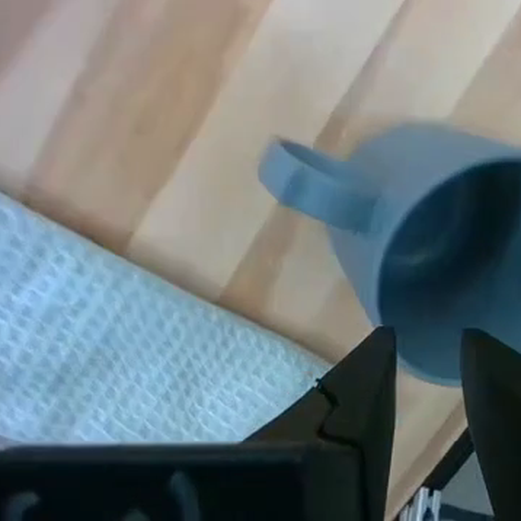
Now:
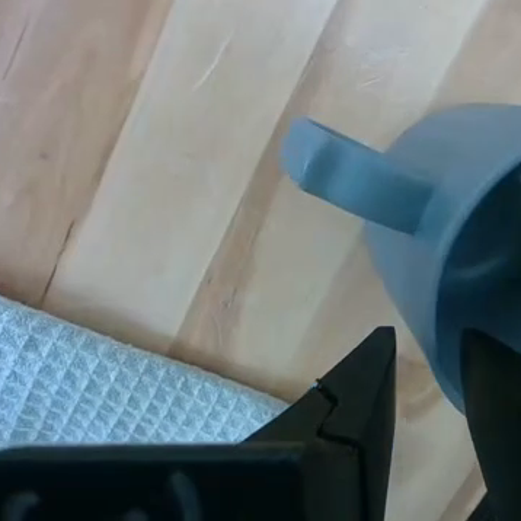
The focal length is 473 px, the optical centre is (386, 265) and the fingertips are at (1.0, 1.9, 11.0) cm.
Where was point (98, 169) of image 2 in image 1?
[181, 143]
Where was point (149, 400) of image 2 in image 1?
[201, 339]
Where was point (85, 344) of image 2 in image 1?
[156, 288]
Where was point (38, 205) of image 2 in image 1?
[130, 170]
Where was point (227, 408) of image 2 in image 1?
[263, 350]
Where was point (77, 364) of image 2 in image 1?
[150, 304]
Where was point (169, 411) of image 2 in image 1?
[216, 349]
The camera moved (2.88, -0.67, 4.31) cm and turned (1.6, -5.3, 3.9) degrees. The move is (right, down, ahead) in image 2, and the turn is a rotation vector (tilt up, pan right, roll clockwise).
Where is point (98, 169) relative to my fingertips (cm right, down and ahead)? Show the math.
In image 1: (181, 143)
Lens distortion: small
With the camera's turn undone = (181, 143) rotated by (-1.6, 5.3, -3.9) degrees = (225, 173)
Disparity in x = 225 - 98 = 127 px
Pixels from centre = 225 - 386 = -161 px
Depth = (focal length * move right - pixels from centre * move ahead) / disparity = (473 * 2.88 - (-161) * 4.31) / 127 = (1362.24 - (-693.91)) / 127 = 2056.15 / 127 = 16.2 cm
Right of the camera = (x - centre x) * depth / focal length = (98 - 386) * 16.2 / 473 = -9.9 cm
Down from the camera = (y - centre y) * depth / focal length = (169 - 265) * 16.2 / 473 = -3.3 cm
Offset = (right, down, depth) - fingertips = (-9.9, -3.3, 16.2) - (1.0, 1.9, 11.0) = (-10.9, -5.2, 5.2) cm
Between the fingers? no
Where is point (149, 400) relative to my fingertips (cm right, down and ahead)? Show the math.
In image 1: (201, 339)
Lens distortion: small
With the camera's turn undone = (201, 339) rotated by (-1.6, 5.3, -3.9) degrees = (255, 361)
Disparity in x = 255 - 149 = 106 px
Pixels from centre = 255 - 386 = -131 px
Depth = (focal length * move right - pixels from centre * move ahead) / disparity = (473 * 2.88 - (-131) * 4.31) / 106 = (1362.24 - (-564.61)) / 106 = 1926.85 / 106 = 18.2 cm
Right of the camera = (x - centre x) * depth / focal length = (149 - 386) * 18.2 / 473 = -9.1 cm
Down from the camera = (y - centre y) * depth / focal length = (400 - 265) * 18.2 / 473 = 5.2 cm
Offset = (right, down, depth) - fingertips = (-9.1, 5.2, 18.2) - (1.0, 1.9, 11.0) = (-10.1, 3.3, 7.2) cm
Between the fingers? no
